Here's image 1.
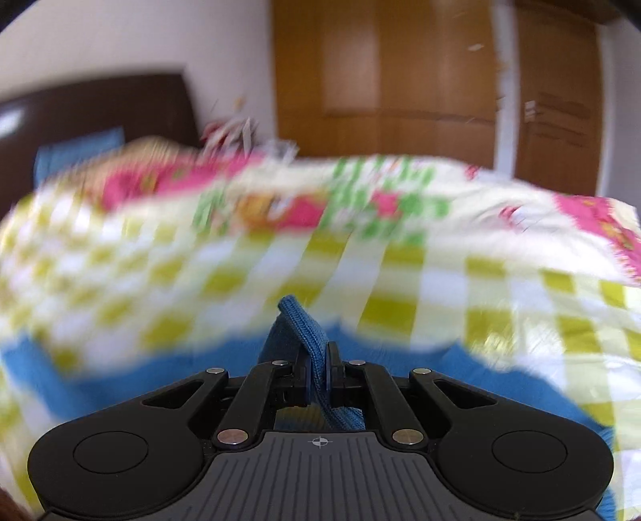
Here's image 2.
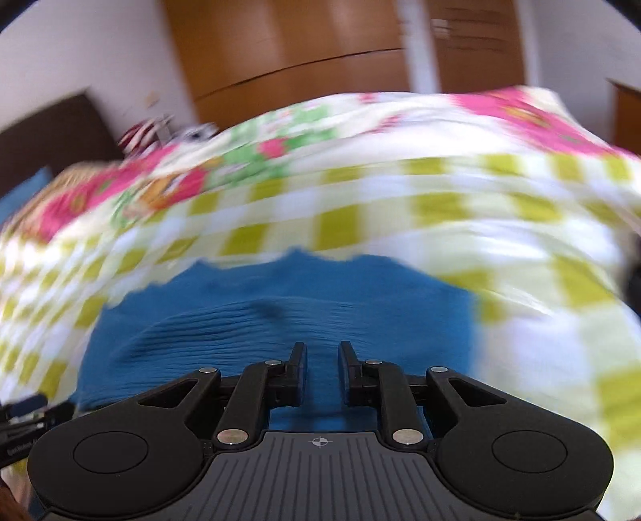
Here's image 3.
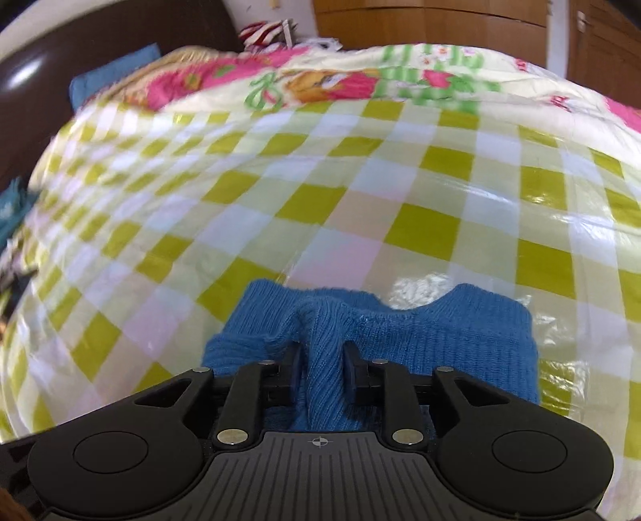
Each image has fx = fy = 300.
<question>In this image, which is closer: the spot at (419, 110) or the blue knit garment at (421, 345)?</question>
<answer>The blue knit garment at (421, 345).</answer>
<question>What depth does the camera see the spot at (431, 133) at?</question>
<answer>13.0 in.</answer>
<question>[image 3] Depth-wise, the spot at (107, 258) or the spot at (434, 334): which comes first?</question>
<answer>The spot at (434, 334).</answer>
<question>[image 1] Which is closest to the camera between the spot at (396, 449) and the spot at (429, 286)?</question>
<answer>The spot at (396, 449).</answer>
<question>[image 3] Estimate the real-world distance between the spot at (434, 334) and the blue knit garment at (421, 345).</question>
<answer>0.3 in.</answer>
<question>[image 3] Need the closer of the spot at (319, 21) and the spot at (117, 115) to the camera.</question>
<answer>The spot at (117, 115).</answer>
